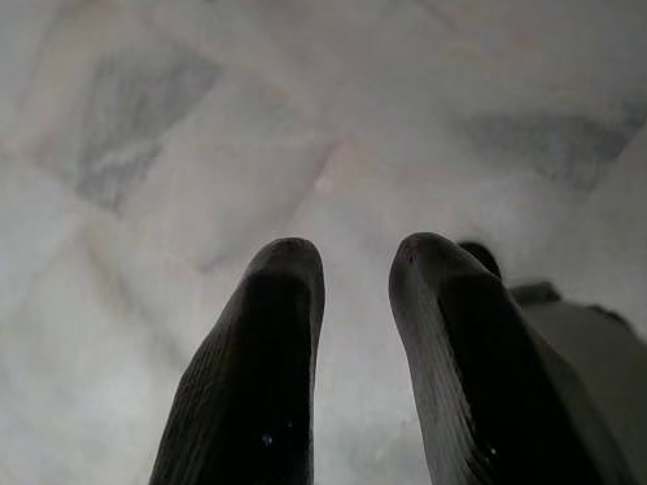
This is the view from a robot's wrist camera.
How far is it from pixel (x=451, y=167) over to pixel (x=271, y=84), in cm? Roughly 25.4 cm
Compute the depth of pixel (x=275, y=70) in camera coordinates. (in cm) Roughly 67.3 cm
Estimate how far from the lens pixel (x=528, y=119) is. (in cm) Roughly 62.4 cm
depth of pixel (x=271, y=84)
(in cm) Roughly 67.6 cm
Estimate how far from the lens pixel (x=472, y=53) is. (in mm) Roughly 630 mm
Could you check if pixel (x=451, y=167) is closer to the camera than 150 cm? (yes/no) Yes
